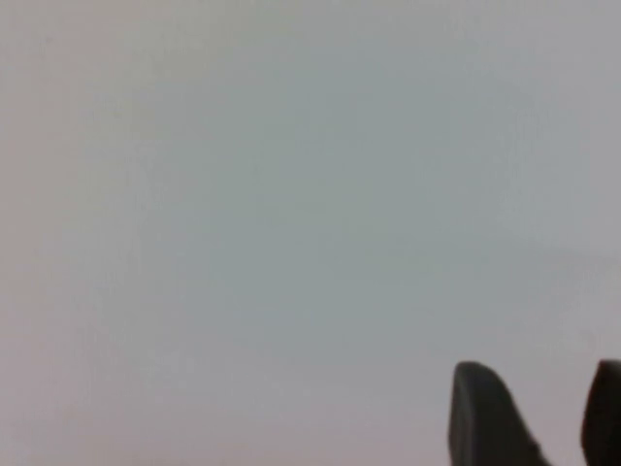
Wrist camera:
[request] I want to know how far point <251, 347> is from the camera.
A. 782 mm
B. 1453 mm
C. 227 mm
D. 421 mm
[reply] D
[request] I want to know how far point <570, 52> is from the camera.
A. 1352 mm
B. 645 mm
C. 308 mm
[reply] C
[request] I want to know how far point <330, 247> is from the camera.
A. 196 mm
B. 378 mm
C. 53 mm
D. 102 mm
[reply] B
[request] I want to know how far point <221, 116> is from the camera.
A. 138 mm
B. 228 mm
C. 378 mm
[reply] C
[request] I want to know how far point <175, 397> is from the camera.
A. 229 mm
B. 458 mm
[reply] B
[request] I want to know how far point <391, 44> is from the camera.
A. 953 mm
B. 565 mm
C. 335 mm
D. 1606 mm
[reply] C
